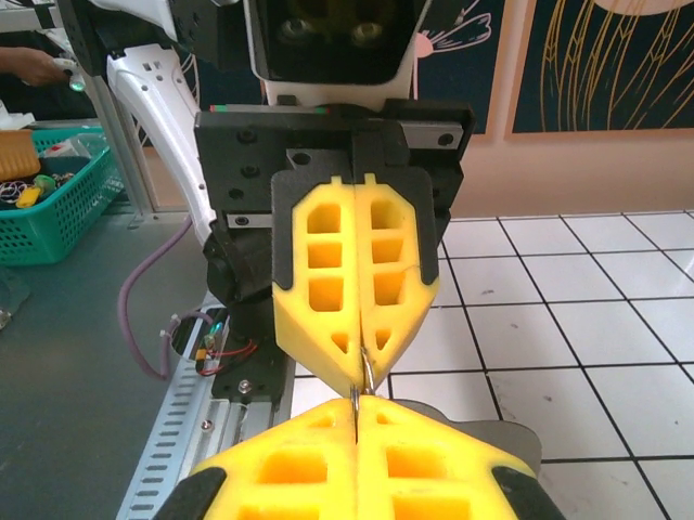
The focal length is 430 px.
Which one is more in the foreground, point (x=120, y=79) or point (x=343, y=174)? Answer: point (x=343, y=174)
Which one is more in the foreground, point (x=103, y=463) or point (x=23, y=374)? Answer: point (x=103, y=463)
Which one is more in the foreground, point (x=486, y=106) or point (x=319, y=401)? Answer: point (x=319, y=401)
